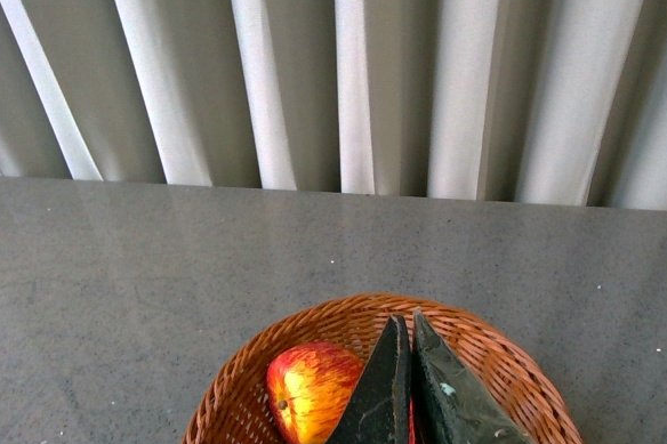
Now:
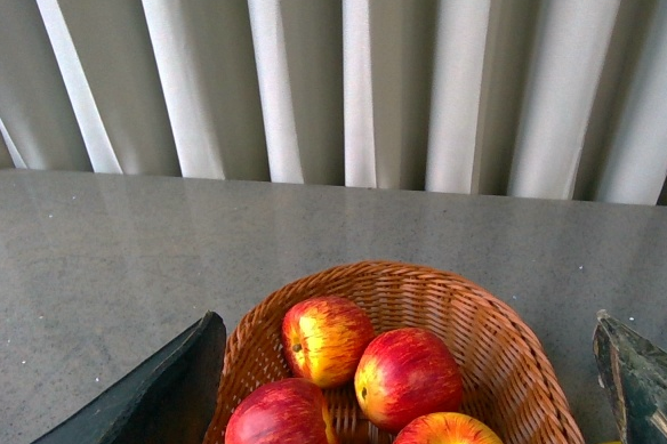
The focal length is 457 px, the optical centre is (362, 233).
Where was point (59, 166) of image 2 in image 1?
[35, 172]
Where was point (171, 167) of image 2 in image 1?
[155, 172]
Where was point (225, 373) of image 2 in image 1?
[198, 443]
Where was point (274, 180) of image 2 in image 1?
[265, 187]
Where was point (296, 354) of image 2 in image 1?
[282, 411]
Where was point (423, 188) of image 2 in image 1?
[425, 195]
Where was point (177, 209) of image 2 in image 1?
[160, 222]
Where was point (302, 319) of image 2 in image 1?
[287, 374]
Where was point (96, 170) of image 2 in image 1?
[74, 177]
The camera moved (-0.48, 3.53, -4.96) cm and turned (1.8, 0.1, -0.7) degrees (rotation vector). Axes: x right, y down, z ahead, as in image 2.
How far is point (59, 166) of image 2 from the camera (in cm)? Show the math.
In image 1: (35, 172)
Lens distortion: small
Without the rotation = (35, 172) rotated by (-1.8, -0.1, 0.7) degrees = (36, 183)
Shift in x = 36 - 59 = -23 px
Pixels from centre = 36 - 362 = -326 px
Depth = (focal length * move right - pixels from centre * move ahead) / shift = (457 * (-0.48) - (-326) * (-4.96)) / (-23) = (-219.36 - 1616.96) / (-23) = -1836.32 / (-23) = 79.8 cm
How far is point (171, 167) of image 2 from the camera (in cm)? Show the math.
In image 1: (155, 172)
Lens distortion: small
Without the rotation = (155, 172) rotated by (-1.8, -0.1, 0.7) degrees = (155, 184)
Shift in y = 184 - 167 = 17 px
Pixels from centre = 184 - 233 = -49 px
Depth = (focal length * move down - pixels from centre * move ahead) / shift = (457 * 3.53 - (-49) * (-4.96)) / 17 = (1613.21 - 243.04) / 17 = 1370.17 / 17 = 80.6 cm
